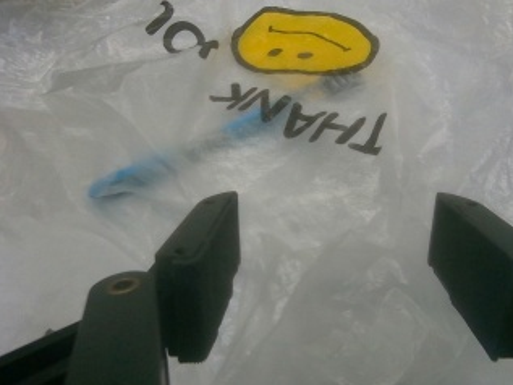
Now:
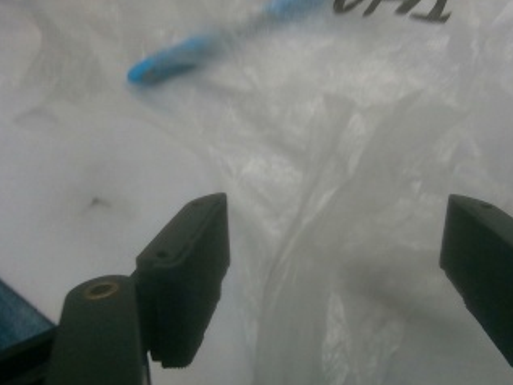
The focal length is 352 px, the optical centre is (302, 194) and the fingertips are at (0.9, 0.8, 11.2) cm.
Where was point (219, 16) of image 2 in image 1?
[180, 138]
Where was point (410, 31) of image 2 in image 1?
[348, 159]
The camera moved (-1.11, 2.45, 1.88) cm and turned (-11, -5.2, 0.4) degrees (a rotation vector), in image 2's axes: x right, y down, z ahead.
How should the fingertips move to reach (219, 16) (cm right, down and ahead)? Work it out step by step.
Same point in image 1: (180, 138)
Lens distortion: small
Without the rotation = (180, 138) rotated by (11, 5.2, -0.4) degrees = (209, 69)
Disparity in y = 69 − 16 = 53 px
Pixels from centre = 69 − 194 = -125 px
Depth = (focal length × move down − pixels from centre × move ahead) / disparity = (352 × 2.45 − (-125) × 1.88) / 53 = (862.4 − (-235)) / 53 = 1097.4 / 53 = 20.7 cm
Right of the camera = (x − centre x) × depth / focal length = (219 − 302) × 20.7 / 352 = -4.9 cm
Down from the camera = (y − centre y) × depth / focal length = (16 − 194) × 20.7 / 352 = -10.5 cm
Offset = (right, down, depth) − fingertips = (-4.9, -10.5, 20.7) − (0.9, 0.8, 11.2) = (-5.8, -11.3, 9.5) cm
If I closed now, would that point be between the fingertips? no
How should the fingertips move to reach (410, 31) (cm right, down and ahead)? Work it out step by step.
Same point in image 1: (348, 159)
Lens distortion: small
Without the rotation = (348, 159) rotated by (11, 5.2, -0.4) degrees = (383, 87)
Disparity in y = 87 − 31 = 56 px
Pixels from centre = 87 − 194 = -107 px
Depth = (focal length × move down − pixels from centre × move ahead) / disparity = (352 × 2.45 − (-107) × 1.88) / 56 = (862.4 − (-201.16)) / 56 = 1063.56 / 56 = 19.0 cm
Right of the camera = (x − centre x) × depth / focal length = (410 − 302) × 19.0 / 352 = 5.8 cm
Down from the camera = (y − centre y) × depth / focal length = (31 − 194) × 19.0 / 352 = -8.8 cm
Offset = (right, down, depth) − fingertips = (5.8, -8.8, 19.0) − (0.9, 0.8, 11.2) = (4.9, -9.6, 7.8) cm
If I closed now, would that point be between the fingertips? no
